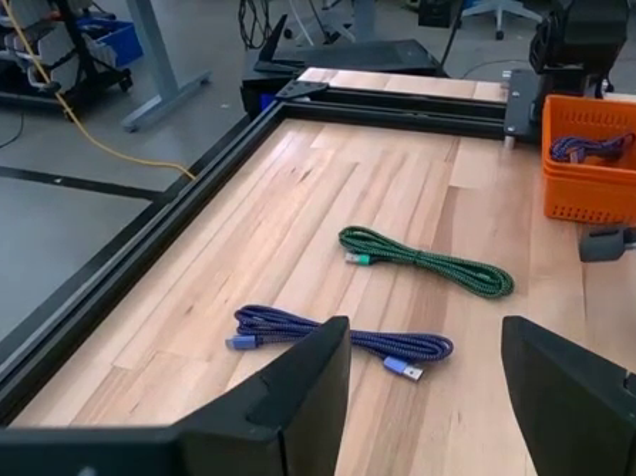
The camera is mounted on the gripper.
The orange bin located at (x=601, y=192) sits 379 mm from the gripper's fingertips.
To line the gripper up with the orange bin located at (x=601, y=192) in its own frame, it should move 187 mm right and 31 mm down.
